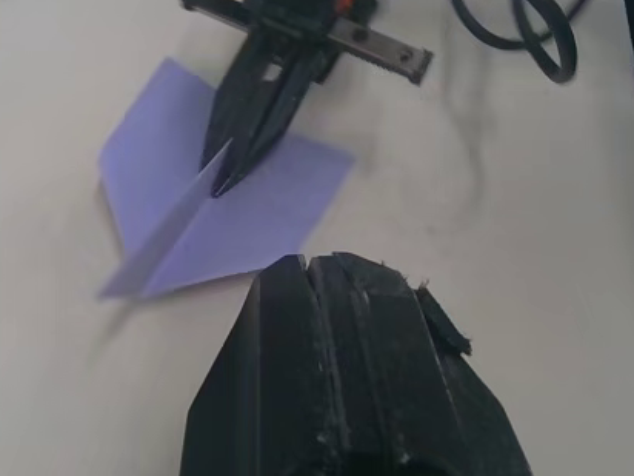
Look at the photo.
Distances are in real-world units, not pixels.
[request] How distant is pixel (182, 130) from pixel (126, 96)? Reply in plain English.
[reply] That's roughly 3.6 cm.
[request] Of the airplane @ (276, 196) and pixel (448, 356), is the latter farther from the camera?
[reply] no
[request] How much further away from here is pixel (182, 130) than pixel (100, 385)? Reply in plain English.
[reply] Pixel (182, 130) sits 6.6 cm further back.
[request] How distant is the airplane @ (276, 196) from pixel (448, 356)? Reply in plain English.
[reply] Looks like 17.2 cm.
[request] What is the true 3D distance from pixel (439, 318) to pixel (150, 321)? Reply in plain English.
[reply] Somewhere around 14.2 cm.
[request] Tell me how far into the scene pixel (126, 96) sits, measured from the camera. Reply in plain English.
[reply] Estimated at 26.3 cm.
